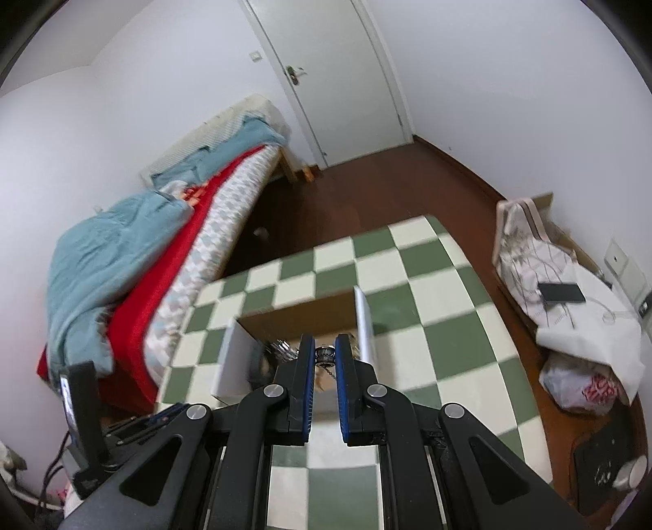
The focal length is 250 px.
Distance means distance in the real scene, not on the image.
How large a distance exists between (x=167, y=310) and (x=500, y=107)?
134.4 cm

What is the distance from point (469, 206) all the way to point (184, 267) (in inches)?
51.32

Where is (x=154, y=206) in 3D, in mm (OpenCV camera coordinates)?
(-709, -296, 847)

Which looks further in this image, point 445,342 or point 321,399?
point 445,342

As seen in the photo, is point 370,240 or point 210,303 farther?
point 210,303

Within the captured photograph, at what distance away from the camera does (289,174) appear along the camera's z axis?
7.173 feet

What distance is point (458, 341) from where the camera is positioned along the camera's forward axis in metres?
0.263

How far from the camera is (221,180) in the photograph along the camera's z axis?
49.49 inches

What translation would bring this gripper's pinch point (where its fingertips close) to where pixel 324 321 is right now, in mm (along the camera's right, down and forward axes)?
(0, 21, 201)

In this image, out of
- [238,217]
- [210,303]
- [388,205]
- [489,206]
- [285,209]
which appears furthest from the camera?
[285,209]

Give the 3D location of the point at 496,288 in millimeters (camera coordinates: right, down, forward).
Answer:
(622, 39, 753)

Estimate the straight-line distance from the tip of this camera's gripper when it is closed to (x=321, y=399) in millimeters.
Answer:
132

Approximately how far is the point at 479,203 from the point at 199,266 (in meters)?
1.318

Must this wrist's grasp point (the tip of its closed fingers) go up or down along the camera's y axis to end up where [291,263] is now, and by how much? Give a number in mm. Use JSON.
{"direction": "up", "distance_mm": 63}

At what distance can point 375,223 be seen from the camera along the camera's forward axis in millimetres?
1292

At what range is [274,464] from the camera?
0.758ft

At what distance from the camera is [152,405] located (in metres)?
0.530

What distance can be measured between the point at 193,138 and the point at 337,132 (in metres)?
1.349

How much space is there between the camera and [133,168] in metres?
1.995

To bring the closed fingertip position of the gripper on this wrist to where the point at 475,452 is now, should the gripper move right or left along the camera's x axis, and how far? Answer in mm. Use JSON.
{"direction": "right", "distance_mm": 40}

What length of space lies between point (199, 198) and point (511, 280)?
1513mm

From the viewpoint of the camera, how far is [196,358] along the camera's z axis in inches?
15.98

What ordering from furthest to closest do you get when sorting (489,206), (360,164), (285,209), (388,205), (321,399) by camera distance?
(360,164) → (285,209) → (388,205) → (489,206) → (321,399)

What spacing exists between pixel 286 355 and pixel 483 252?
0.920m

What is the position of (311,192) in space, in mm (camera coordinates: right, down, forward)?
(-102, -671, 1919)

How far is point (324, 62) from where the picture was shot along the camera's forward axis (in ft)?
5.034

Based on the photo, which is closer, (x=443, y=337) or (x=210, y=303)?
(x=443, y=337)
